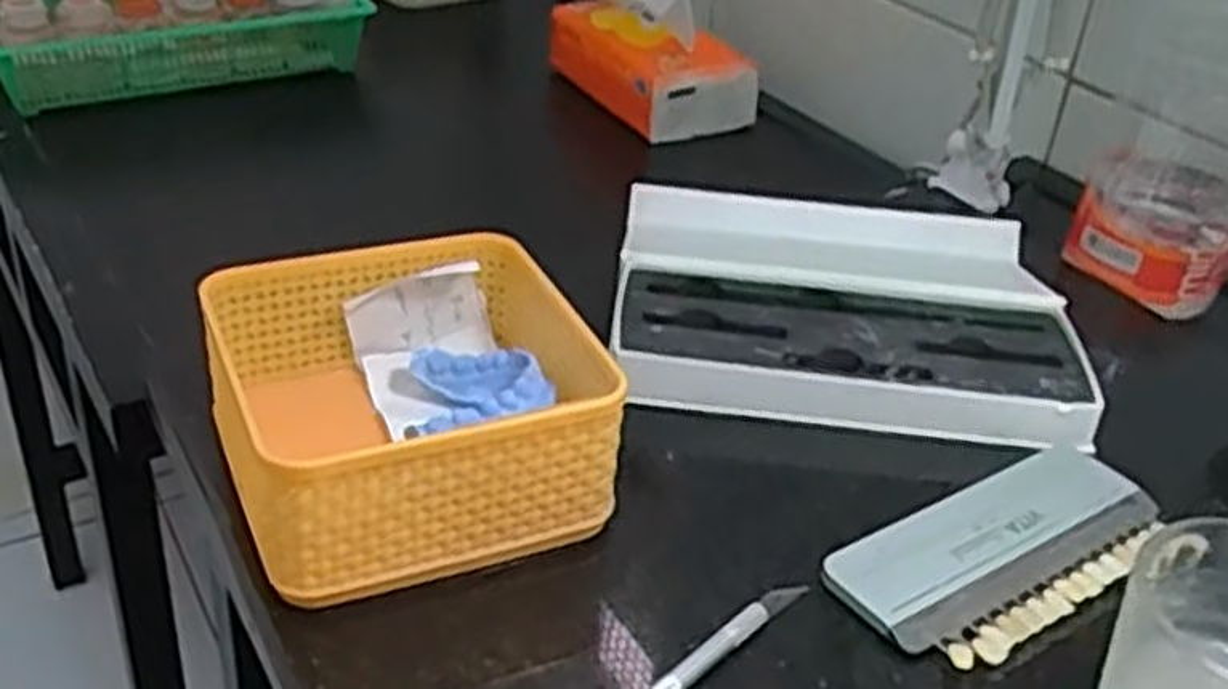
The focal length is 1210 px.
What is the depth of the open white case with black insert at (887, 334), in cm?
59.2
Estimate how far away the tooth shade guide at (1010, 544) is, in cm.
46.0
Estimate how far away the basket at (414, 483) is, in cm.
46.2
